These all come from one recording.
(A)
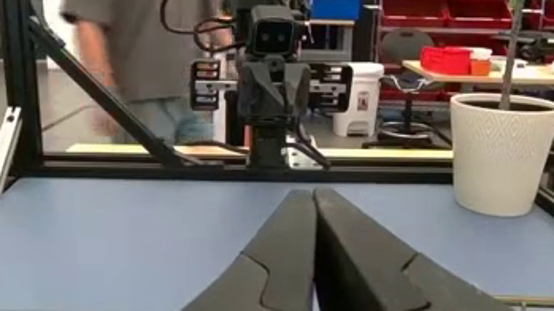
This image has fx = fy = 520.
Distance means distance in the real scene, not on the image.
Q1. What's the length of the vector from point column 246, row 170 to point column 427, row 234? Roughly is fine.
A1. 27 cm

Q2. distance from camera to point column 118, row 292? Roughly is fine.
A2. 46 cm

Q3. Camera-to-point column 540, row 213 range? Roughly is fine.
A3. 65 cm

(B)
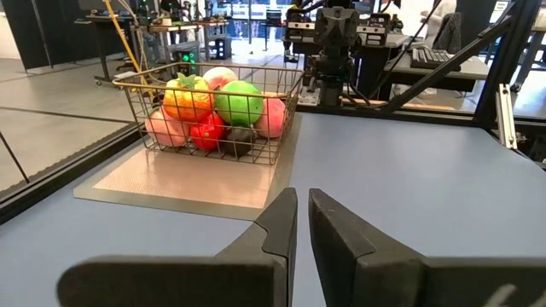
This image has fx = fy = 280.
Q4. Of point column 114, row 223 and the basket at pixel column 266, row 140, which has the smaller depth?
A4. Point column 114, row 223

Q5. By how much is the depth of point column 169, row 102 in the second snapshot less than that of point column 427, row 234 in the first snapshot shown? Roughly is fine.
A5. 15 cm

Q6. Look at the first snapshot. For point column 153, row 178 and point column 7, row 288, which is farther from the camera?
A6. Point column 153, row 178

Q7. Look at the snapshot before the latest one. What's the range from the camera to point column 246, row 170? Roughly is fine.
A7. 74 cm

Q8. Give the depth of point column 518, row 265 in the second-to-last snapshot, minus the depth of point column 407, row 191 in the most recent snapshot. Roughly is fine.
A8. 13 cm

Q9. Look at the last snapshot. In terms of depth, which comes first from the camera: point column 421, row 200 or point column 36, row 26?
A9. Point column 421, row 200

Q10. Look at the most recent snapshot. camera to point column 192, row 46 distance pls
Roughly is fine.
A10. 491 cm

